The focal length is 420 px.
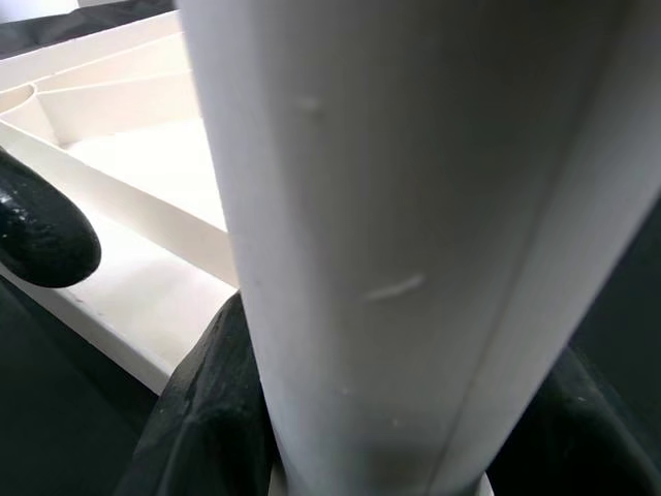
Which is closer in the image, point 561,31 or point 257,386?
point 561,31

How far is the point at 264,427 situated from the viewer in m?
0.061

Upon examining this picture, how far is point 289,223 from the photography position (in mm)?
51

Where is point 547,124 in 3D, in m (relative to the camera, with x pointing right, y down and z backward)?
(0.021, -0.012, -0.041)

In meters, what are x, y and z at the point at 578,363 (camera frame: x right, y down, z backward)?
(0.037, 0.018, -0.063)

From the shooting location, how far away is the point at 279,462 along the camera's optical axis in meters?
0.066

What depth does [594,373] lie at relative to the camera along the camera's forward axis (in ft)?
0.205

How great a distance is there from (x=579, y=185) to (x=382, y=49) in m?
0.026

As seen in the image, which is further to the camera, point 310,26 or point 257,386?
point 257,386

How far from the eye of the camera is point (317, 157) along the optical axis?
0.147ft

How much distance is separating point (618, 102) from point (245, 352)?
0.184ft

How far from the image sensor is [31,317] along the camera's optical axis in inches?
6.70

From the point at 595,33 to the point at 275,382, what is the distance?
5.3 centimetres

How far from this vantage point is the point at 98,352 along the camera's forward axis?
0.516 ft

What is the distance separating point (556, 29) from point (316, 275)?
1.37 inches

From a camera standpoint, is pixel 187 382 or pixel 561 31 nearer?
pixel 561 31

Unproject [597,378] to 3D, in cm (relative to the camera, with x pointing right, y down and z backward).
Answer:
(3.9, 2.0, -6.2)

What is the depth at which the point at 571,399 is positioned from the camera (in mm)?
59

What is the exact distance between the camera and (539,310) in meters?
0.056

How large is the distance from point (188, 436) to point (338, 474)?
21 mm
